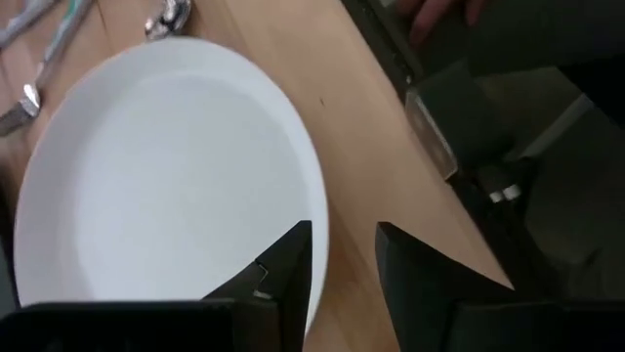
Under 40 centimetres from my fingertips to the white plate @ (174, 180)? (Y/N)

Y.

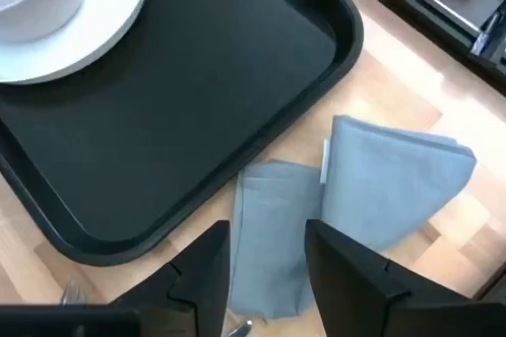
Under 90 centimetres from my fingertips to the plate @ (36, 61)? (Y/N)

Y.

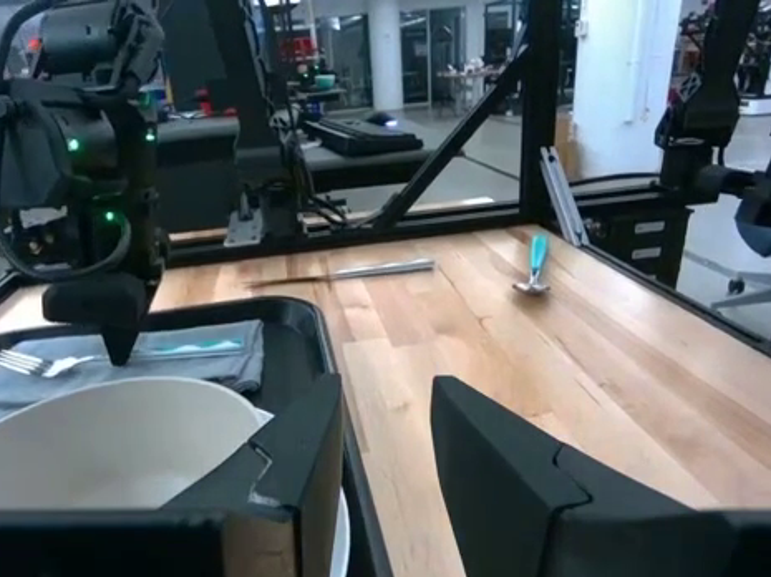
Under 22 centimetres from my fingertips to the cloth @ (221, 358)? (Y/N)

N.

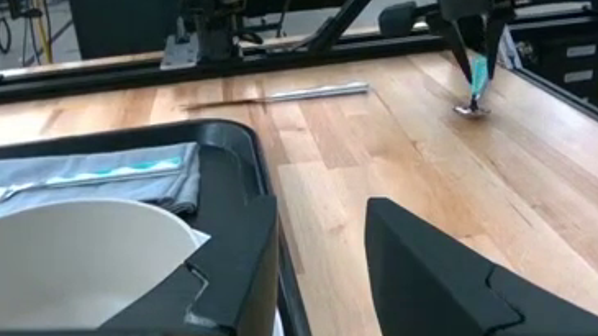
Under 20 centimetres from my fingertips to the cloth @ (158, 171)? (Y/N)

N.

